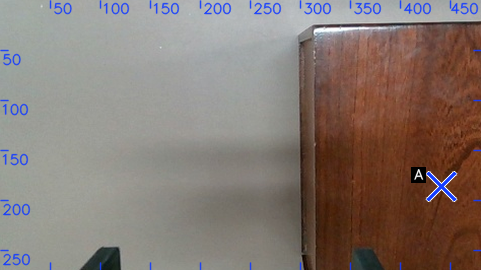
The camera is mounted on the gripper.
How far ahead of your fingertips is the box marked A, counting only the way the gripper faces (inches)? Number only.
8.5
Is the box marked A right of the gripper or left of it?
right
